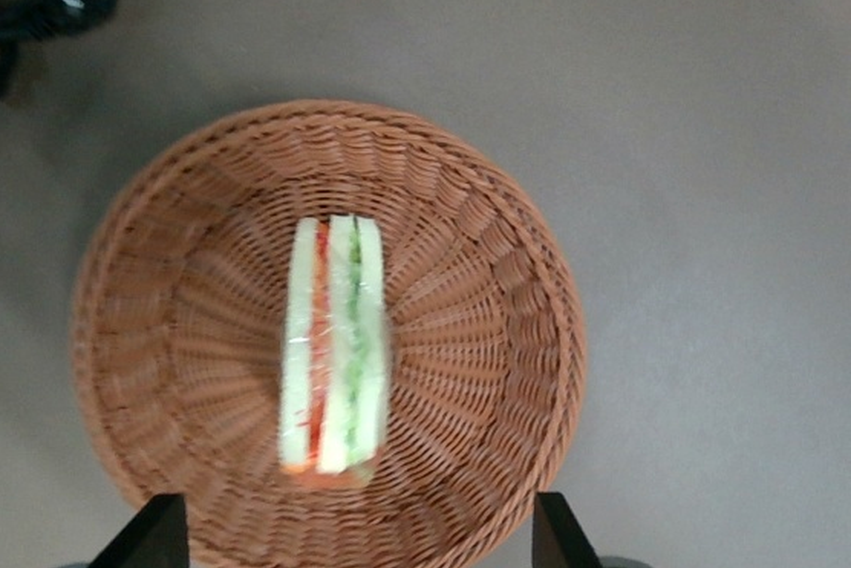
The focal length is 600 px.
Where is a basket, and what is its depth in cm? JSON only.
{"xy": [466, 317], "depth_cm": 37.7}
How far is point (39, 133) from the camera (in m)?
0.37
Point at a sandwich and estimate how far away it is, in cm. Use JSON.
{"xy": [334, 354], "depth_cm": 30.6}
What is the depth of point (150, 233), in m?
0.34
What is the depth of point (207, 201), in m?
0.34
